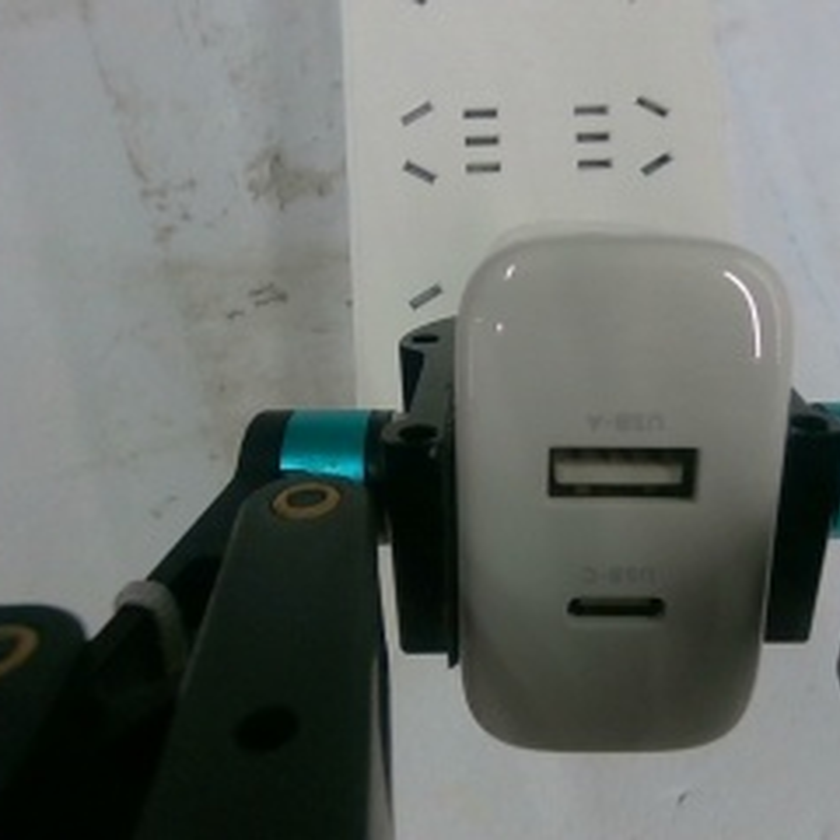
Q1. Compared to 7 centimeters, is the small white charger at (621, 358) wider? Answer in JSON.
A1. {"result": false}

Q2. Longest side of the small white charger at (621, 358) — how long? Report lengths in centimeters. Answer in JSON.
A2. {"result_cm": 6.0}

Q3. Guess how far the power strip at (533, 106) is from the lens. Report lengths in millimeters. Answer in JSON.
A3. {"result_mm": 172}

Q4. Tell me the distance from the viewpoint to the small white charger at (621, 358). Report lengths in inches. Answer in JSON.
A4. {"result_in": 3.2}

